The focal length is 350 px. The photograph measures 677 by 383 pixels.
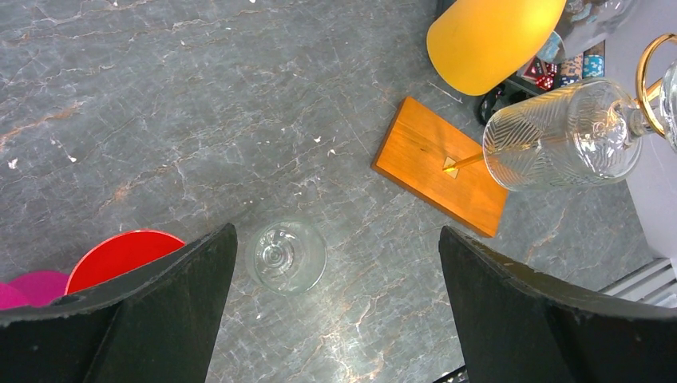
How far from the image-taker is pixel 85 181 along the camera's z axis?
1.157 ft

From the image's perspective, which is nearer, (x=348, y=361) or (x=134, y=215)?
(x=134, y=215)

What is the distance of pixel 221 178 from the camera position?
0.40m

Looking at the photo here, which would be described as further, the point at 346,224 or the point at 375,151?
the point at 375,151

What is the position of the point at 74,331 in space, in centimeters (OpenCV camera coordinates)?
(-4.6, 2.4, 5.8)

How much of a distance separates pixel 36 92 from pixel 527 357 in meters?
0.47

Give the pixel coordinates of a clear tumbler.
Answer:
(284,257)

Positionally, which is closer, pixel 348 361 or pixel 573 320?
pixel 573 320

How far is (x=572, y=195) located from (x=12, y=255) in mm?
775

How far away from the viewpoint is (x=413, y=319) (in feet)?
1.50

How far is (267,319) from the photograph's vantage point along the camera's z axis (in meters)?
0.39

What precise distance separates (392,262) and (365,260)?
3.9 cm

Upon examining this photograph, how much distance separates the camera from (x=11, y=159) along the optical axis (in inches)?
13.15

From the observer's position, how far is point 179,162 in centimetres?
38.8

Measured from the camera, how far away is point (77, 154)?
1.161ft

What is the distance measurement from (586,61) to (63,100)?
0.75 metres

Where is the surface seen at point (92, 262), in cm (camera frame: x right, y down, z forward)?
(-16.0, 4.5, 21.7)

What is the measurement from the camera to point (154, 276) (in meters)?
0.09
